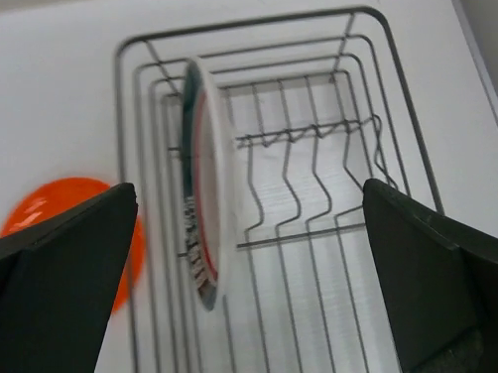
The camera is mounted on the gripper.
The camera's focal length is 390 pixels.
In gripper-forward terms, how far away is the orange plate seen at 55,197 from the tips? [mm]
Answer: 135mm forward.
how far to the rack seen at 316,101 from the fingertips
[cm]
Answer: About 32cm straight-line.
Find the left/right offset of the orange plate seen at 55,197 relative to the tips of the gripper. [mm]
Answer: Just about 212mm to the left.
